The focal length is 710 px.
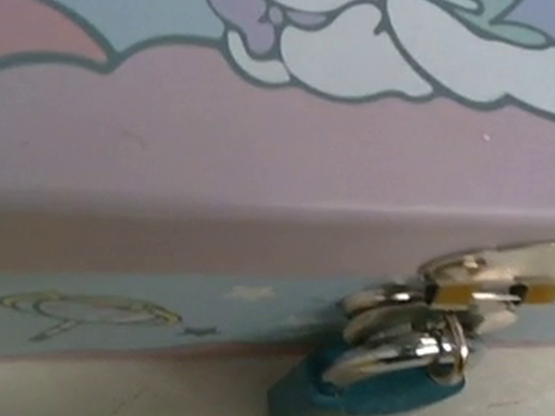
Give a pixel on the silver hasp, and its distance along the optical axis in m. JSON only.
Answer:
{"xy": [521, 275], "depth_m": 0.071}

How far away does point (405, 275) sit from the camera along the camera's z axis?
7.1 cm

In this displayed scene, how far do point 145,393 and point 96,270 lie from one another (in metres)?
0.06

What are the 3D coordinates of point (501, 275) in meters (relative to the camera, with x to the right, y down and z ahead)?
(0.023, 0.007, 0.071)

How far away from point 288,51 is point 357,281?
26 millimetres

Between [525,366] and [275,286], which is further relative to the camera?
[525,366]

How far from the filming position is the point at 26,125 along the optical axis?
49 mm

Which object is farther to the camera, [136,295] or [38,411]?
[38,411]

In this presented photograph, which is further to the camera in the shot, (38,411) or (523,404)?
(523,404)

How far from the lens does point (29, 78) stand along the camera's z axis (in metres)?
0.05

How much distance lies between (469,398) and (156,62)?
10.0cm

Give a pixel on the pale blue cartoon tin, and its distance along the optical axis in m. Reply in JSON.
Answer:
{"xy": [282, 66], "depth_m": 0.055}

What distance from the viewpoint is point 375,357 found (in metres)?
0.09

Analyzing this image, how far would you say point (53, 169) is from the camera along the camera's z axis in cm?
4.9

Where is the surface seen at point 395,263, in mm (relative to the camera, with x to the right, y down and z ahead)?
(11, 5, 66)

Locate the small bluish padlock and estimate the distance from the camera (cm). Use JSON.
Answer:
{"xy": [364, 395], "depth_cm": 9.3}

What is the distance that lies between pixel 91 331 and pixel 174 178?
0.165ft

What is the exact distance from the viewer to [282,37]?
0.185 feet

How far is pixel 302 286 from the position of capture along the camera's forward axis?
0.07 m

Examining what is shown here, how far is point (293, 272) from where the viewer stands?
0.07 meters
